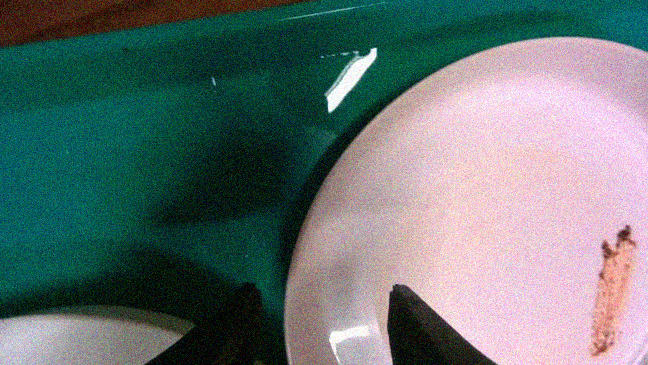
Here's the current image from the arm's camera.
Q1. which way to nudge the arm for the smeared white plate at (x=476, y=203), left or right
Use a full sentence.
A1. The side of the gripper that the smeared white plate at (x=476, y=203) is on is the right.

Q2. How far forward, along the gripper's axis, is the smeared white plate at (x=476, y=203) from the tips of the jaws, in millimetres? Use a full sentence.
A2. The approach-axis offset between the TCP and the smeared white plate at (x=476, y=203) is 43 mm.

